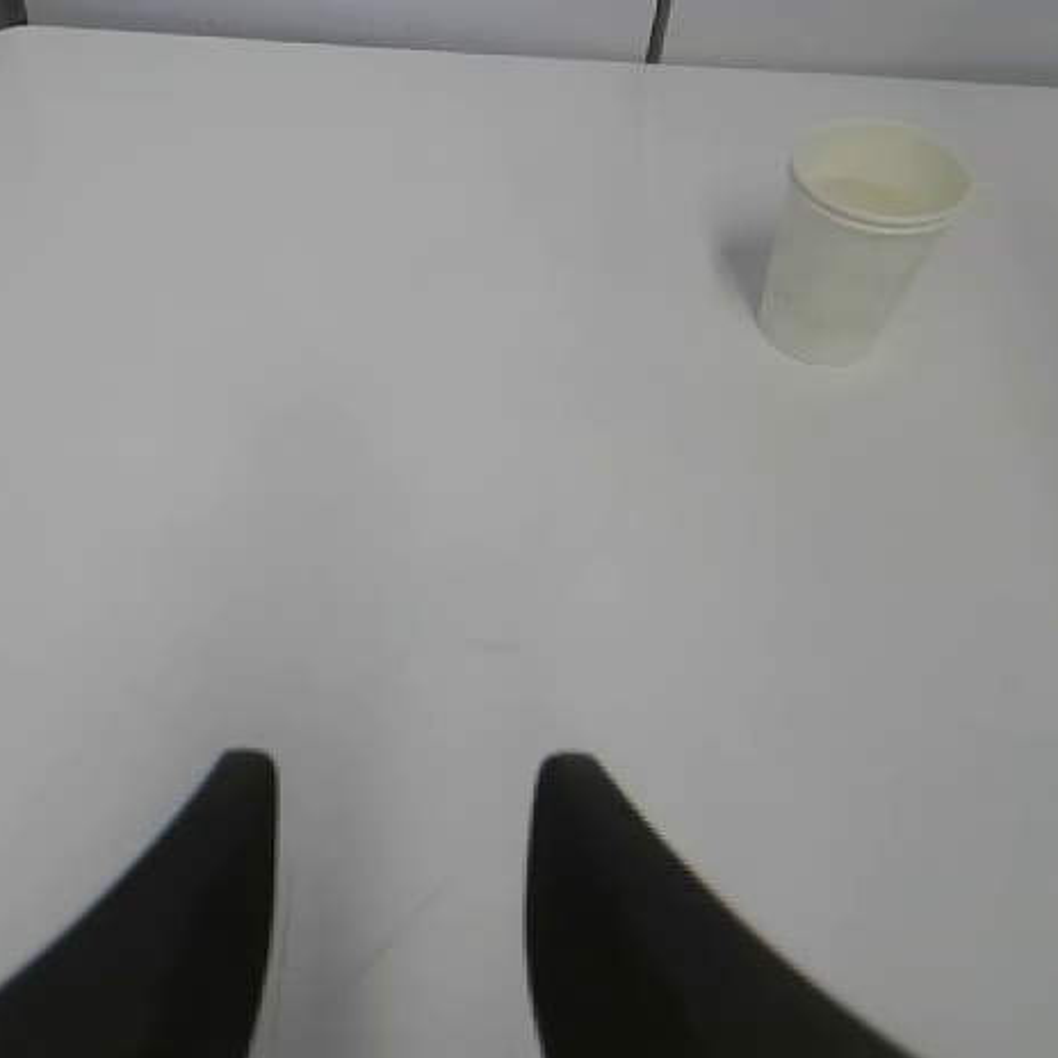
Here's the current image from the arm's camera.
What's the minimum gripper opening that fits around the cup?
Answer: 60 millimetres
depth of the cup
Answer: 495 millimetres
